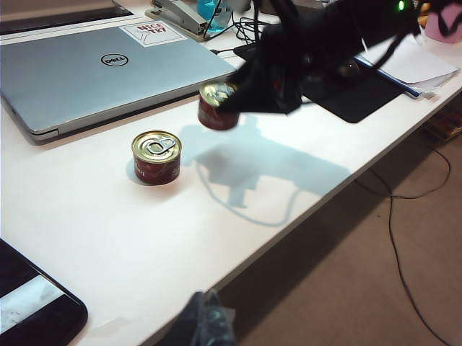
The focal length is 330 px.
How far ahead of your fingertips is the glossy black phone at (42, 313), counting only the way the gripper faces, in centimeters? 10.2 cm
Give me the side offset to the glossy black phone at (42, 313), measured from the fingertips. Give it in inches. 5.6 in left
